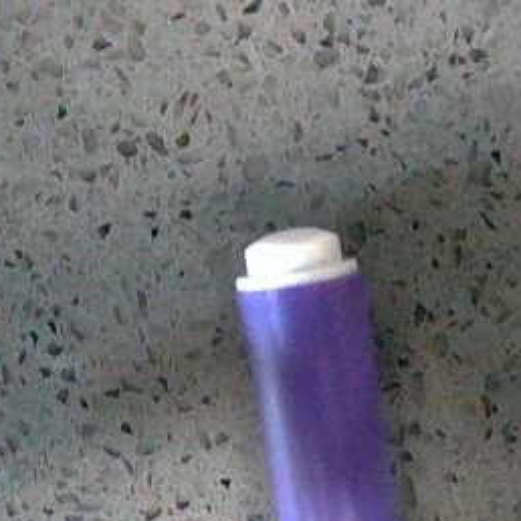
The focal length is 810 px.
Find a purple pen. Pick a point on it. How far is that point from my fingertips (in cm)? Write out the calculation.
Where the fingertips would meet: at (303, 456), depth ≈ 10.2 cm
Purple pen: at (332, 497), depth ≈ 9.8 cm
Ahead = object depth - fingertip depth = 9.8 - 10.2 = -0.4 cm
Right of the fingertips ≈ 0.3 cm
Down from the fingertips ≈ 0.4 cm
Straight-line distance = √(ahead² + right² + down²) = √((-0.4)² + 0.3² + 0.4²) = 0.6 cm
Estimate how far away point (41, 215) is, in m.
0.111
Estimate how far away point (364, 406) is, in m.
0.097
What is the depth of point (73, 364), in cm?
11.3
